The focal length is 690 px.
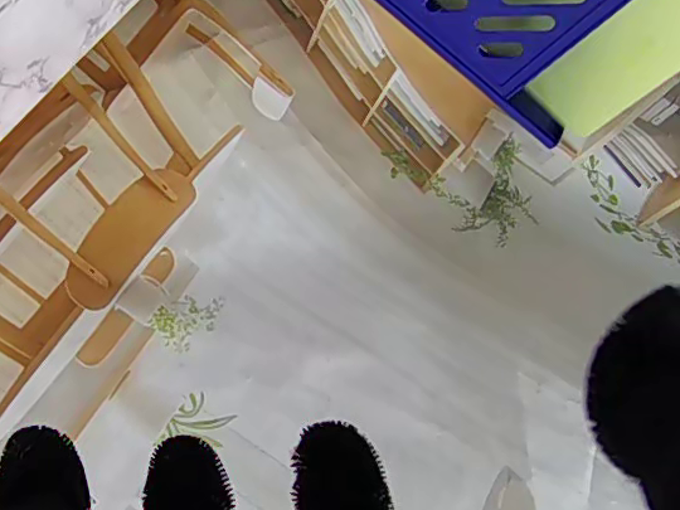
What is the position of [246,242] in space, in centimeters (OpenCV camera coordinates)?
(-10.0, -1.3, 71.9)

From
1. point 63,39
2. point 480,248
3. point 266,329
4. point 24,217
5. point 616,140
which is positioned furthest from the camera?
point 616,140

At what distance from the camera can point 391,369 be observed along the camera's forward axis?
2.388ft

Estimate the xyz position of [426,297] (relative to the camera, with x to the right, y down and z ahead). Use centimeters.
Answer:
(9.2, 5.0, 80.9)

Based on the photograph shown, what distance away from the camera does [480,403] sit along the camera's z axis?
29.77 inches

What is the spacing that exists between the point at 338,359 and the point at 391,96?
1.228 ft

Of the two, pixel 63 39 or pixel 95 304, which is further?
pixel 95 304

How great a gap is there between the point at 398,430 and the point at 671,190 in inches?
23.81

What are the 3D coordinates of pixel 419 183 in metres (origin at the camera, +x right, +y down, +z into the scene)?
(0.093, -0.087, 0.898)

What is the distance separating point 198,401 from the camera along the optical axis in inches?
23.99

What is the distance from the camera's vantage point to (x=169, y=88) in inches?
27.16

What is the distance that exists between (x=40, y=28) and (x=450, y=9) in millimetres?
263

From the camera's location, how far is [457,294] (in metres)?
0.835

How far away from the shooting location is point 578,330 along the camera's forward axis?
0.880 metres

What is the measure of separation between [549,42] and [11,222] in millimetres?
439

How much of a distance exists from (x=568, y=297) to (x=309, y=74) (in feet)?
1.373

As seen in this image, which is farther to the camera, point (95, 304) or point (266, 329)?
point (266, 329)

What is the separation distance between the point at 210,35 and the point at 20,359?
38.5 cm

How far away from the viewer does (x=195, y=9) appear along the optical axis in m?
0.710

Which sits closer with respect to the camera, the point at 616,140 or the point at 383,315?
the point at 383,315

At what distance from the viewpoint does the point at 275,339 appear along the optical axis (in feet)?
2.230

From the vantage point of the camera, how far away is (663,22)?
18.64 inches

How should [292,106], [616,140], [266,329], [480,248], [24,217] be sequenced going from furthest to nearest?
1. [616,140]
2. [480,248]
3. [292,106]
4. [266,329]
5. [24,217]
